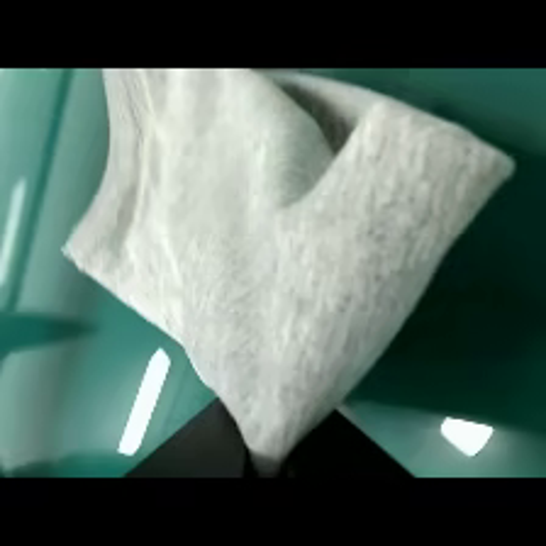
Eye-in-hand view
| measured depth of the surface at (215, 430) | 12.4 cm. |
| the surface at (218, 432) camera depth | 12.3 cm. |
